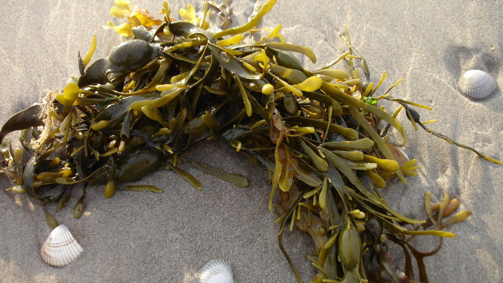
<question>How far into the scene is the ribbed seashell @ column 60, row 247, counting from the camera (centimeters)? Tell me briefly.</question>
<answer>Somewhere near 27.1 cm.</answer>
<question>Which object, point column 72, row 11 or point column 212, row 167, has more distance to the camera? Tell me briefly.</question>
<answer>Point column 72, row 11 is the farther one.</answer>
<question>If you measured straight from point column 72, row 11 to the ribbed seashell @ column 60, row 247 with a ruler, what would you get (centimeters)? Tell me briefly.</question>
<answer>I get 25.5 cm.</answer>
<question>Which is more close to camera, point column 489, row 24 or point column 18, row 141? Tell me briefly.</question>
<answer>I'd say point column 18, row 141.</answer>
